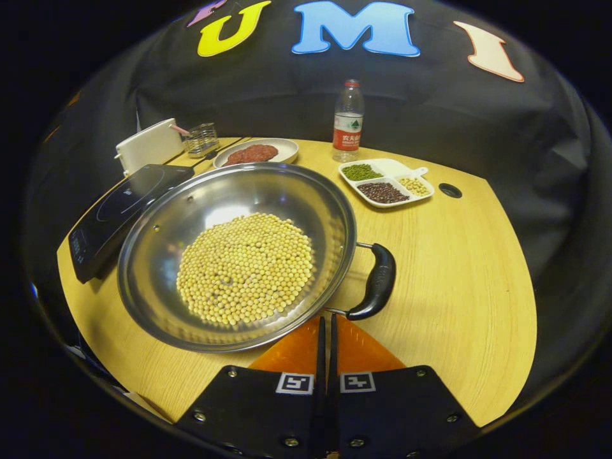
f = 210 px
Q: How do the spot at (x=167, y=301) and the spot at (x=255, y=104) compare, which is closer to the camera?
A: The spot at (x=167, y=301).
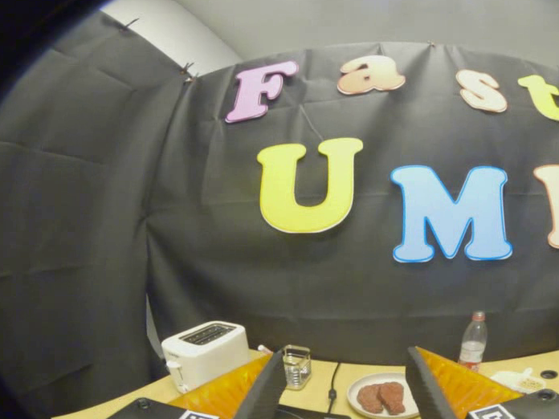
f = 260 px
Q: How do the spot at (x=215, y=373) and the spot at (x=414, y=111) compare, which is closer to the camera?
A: The spot at (x=215, y=373).
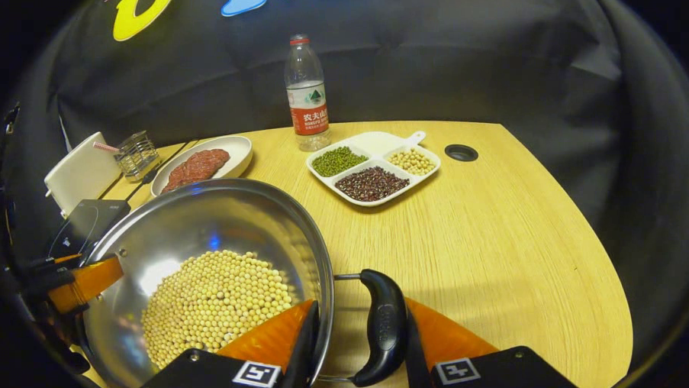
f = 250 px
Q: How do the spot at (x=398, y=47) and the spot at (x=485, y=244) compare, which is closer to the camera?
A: The spot at (x=485, y=244).
